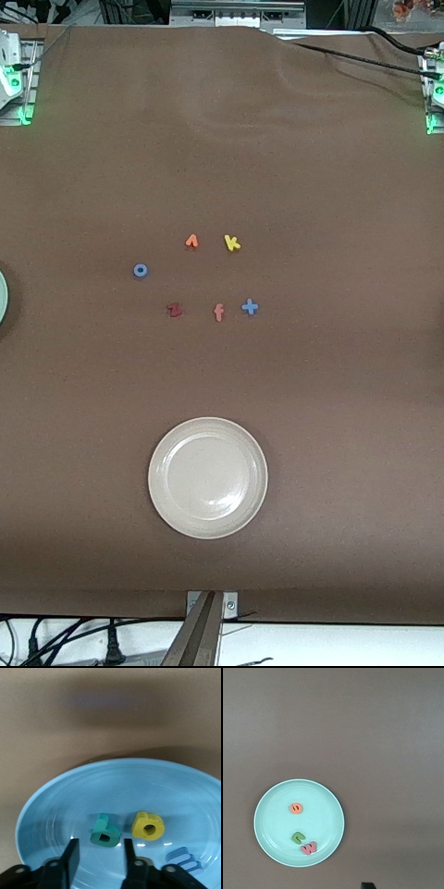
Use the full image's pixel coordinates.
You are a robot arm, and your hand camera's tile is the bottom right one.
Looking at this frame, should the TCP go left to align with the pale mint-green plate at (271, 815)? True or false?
True.
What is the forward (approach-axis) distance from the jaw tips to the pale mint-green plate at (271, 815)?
Something like 0.410 metres.
